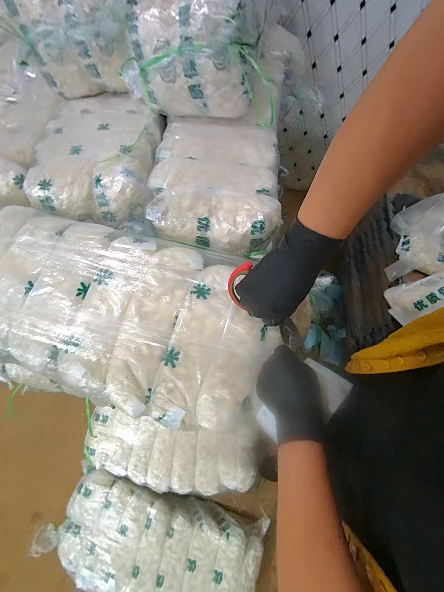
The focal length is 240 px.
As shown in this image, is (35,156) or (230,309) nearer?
(230,309)

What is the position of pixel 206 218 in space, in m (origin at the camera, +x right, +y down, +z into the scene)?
(-0.031, -0.155, 0.485)

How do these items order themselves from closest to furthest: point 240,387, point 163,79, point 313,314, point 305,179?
point 240,387 → point 163,79 → point 313,314 → point 305,179

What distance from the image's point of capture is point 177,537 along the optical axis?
2.549 ft

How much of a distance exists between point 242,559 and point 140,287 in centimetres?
95.4

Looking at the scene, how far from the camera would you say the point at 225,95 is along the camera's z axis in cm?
50.6

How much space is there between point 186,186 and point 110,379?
15.10 inches

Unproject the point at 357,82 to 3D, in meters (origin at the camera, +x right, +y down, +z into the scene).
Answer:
(0.646, -1.023, 1.168)

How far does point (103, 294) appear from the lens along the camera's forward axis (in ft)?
1.271

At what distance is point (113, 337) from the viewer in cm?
36.7

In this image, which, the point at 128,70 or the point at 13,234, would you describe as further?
the point at 128,70

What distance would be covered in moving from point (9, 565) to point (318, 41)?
2439 millimetres

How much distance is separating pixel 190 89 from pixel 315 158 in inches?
50.73

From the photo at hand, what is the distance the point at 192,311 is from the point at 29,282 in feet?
0.876

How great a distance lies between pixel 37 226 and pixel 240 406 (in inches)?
18.20

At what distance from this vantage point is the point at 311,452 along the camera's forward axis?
24.4 cm

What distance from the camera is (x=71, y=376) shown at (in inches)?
13.77

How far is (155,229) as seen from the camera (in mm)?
489

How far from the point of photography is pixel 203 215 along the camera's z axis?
485 mm

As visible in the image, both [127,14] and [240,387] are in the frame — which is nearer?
[240,387]

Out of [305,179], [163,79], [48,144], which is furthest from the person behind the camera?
[305,179]

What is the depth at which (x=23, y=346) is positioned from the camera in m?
0.357

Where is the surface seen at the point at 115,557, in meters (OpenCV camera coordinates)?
(-0.332, 0.819, 0.752)
